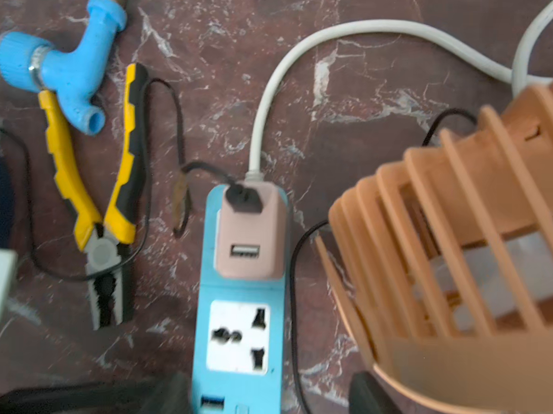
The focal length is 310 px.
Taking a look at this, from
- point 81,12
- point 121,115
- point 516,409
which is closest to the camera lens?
point 516,409

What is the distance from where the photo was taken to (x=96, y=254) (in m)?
0.20

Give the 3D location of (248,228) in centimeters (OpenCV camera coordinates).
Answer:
(-1.2, 0.8, 13.4)

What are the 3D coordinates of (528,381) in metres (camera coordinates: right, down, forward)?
(0.055, 0.036, 0.069)

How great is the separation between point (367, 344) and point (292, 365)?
0.10 meters

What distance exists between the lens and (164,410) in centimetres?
7.6

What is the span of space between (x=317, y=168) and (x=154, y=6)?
0.615 feet

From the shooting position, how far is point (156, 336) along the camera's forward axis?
0.666ft

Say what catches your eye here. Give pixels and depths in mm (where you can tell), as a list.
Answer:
- pliers [103,254]: 201 mm
- blue power strip [203,344]: 171 mm
- orange desk fan [528,234]
- pink adapter [251,230]: 133 mm

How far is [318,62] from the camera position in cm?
23.2

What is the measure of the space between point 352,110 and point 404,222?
0.493 ft

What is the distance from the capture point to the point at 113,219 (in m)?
0.20

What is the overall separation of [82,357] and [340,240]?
0.641 ft

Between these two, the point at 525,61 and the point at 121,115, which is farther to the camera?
the point at 121,115

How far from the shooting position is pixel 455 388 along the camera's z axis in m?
0.08

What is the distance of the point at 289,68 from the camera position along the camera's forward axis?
232 mm

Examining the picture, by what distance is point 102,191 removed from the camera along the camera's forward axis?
8.97 inches

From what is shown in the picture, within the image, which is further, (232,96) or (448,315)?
(232,96)
